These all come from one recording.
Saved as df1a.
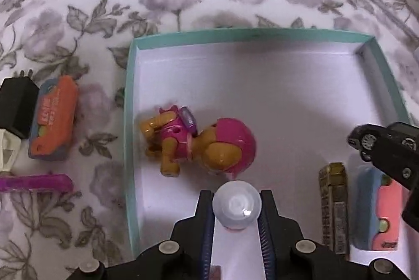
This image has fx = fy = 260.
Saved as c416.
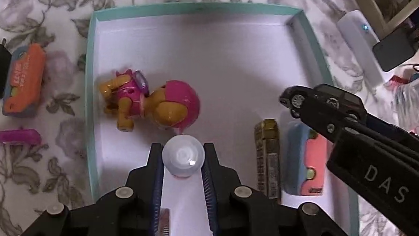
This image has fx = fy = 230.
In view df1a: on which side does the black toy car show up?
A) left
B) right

B)

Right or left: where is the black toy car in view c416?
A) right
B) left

A)

